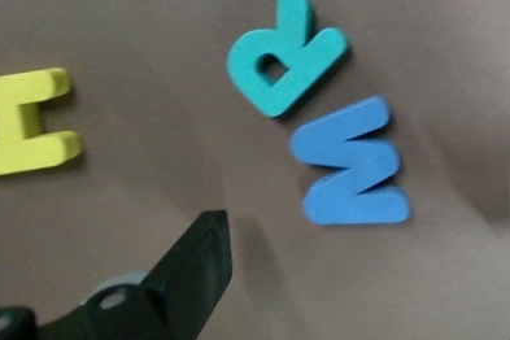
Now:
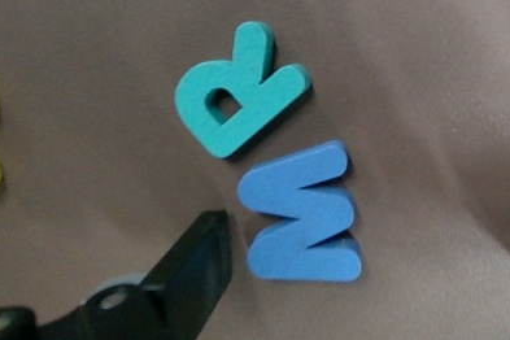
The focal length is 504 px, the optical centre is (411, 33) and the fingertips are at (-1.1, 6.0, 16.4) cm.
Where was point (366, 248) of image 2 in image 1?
[411, 192]
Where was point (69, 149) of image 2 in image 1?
[136, 120]
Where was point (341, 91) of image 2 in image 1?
[378, 49]
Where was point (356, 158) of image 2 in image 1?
[396, 111]
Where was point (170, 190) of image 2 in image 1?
[229, 150]
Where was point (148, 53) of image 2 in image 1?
[199, 28]
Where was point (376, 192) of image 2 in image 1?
[416, 141]
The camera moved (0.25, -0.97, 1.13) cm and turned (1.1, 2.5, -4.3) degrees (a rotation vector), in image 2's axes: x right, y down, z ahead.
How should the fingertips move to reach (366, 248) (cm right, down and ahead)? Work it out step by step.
Match in image 1: (411, 192)
Lens distortion: small
Without the rotation = (411, 192) rotated by (-1.1, -2.5, 4.3) degrees = (377, 202)
Disparity in y = 202 - 248 = -46 px
Pixels from centre = 202 - 33 = 169 px
Depth = (focal length * move down - pixels from centre * move ahead) / disparity = (504 * (-0.97) - 169 * 1.13) / (-46) = (-488.88 - 190.97) / (-46) = -679.85 / (-46) = 14.8 cm
Right of the camera = (x - centre x) * depth / focal length = (366 - 411) * 14.8 / 504 = -1.3 cm
Down from the camera = (y - centre y) * depth / focal length = (248 - 33) * 14.8 / 504 = 6.3 cm
From the fingertips = (right, down, depth) - fingertips = (-1.3, 6.3, 14.8) - (-1.1, 6.0, 16.4) = (-0.2, 0.3, -1.6) cm
If I closed now, would that point be between the fingertips? yes
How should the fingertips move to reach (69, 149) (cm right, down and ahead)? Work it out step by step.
Match in image 1: (136, 120)
Lens distortion: small
Without the rotation = (136, 120) rotated by (-1.1, -2.5, 4.3) degrees = (99, 110)
Disparity in y = 110 - 149 = -39 px
Pixels from centre = 110 - 33 = 77 px
Depth = (focal length * move down - pixels from centre * move ahead) / disparity = (504 * (-0.97) - 77 * 1.13) / (-39) = (-488.88 - 87.01) / (-39) = -575.89 / (-39) = 14.8 cm
Right of the camera ≈ -10.2 cm
Down from the camera ≈ 3.5 cm
From the fingertips = (right, down, depth) - fingertips = (-10.2, 3.5, 14.8) - (-1.1, 6.0, 16.4) = (-9.1, -2.5, -1.6) cm
If I closed now, would that point be between the fingertips? no
